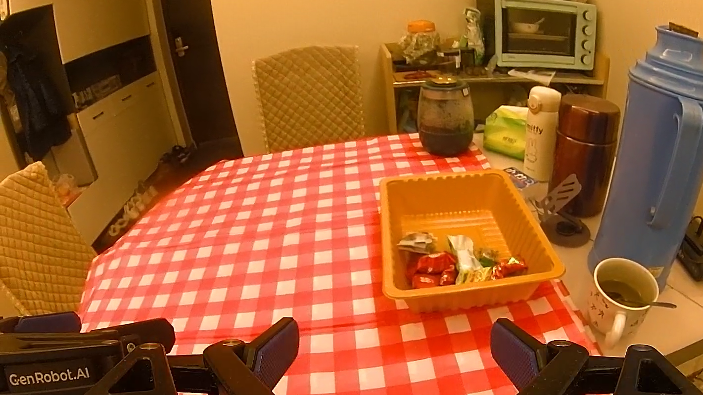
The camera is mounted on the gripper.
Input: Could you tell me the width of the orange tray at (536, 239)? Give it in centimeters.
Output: 21.6 cm or so.
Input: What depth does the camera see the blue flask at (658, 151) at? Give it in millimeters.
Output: 324 mm, roughly.
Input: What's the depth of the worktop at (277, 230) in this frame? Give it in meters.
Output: It's about 0.632 m away.
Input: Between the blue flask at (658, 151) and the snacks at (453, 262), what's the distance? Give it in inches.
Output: I'd say 11.8 in.
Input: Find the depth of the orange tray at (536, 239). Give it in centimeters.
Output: The orange tray at (536, 239) sits about 46.3 cm away.
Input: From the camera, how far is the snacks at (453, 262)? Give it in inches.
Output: The snacks at (453, 262) sits about 19.4 in away.
